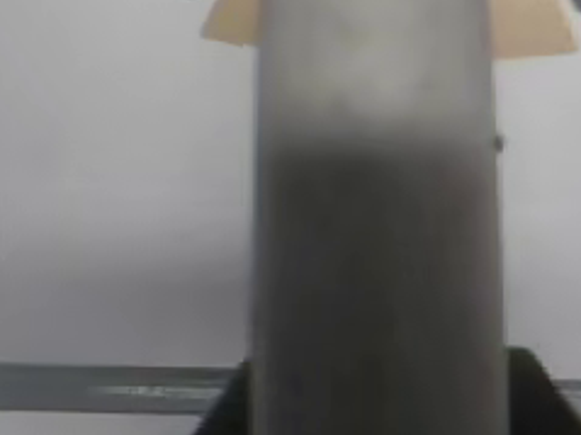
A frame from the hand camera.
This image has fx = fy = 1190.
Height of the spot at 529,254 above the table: 0.0 centimeters
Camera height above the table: 19.8 centimeters
